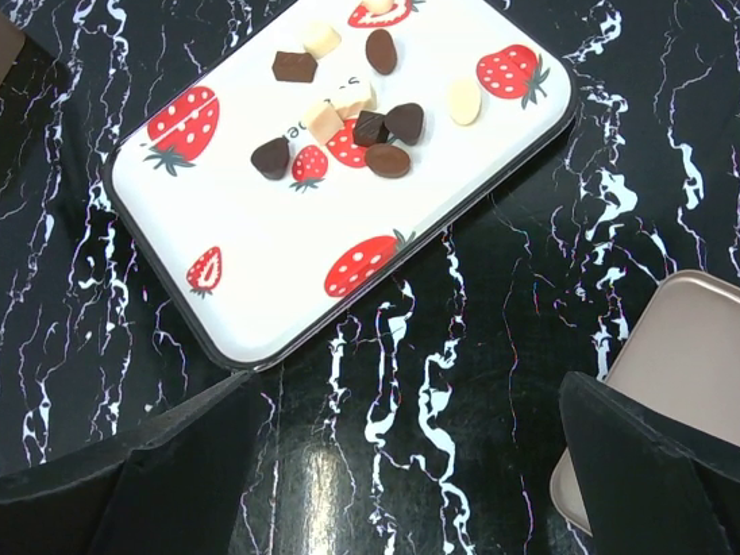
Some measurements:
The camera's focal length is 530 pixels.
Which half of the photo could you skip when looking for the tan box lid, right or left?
Left.
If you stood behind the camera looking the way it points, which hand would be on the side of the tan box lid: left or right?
Right.
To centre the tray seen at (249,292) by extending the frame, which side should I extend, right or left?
Left.
